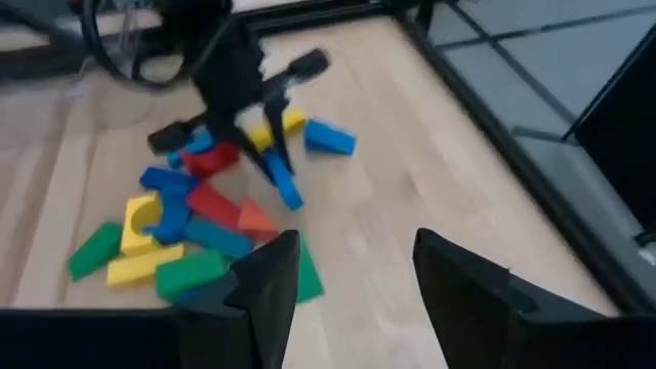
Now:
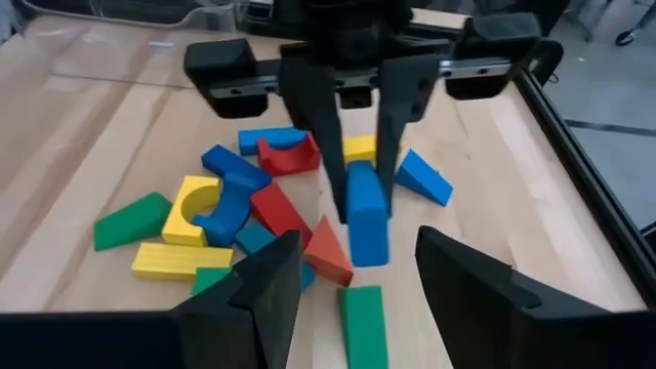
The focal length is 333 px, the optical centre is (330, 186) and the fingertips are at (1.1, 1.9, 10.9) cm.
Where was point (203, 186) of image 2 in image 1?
[144, 203]
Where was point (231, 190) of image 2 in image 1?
[170, 199]
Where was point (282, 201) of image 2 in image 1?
[214, 195]
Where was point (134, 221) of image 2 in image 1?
[98, 250]
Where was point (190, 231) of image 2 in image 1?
[142, 241]
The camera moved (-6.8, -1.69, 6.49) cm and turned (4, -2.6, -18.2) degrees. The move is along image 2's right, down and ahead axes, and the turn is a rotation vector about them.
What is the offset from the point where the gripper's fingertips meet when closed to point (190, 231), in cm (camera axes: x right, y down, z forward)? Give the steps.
In image 1: (142, 241)
Lens distortion: small
Corrected for the turn = (142, 241) rotated by (-4, 2.6, 18.2) degrees = (149, 205)
Shift in x = 149 - 190 = -41 px
Pixels from centre = 149 - 330 = -181 px
Depth = (focal length · move right - pixels from centre · move ahead) / shift = (333 · (-6.8) - (-181) · 6.49) / (-41) = (-2264.4 - (-1174.69)) / (-41) = -1089.71 / (-41) = 26.6 cm
Right of the camera = (x - centre x) · depth / focal length = (190 - 330) · 26.6 / 333 = -11.2 cm
Down from the camera = (y - centre y) · depth / focal length = (231 - 186) · 26.6 / 333 = 3.6 cm
From the fingertips = (right, down, depth) - fingertips = (-11.2, 3.6, 26.6) - (1.1, 1.9, 10.9) = (-12.3, 1.7, 15.7) cm
Would the fingertips close on that exact spot? no
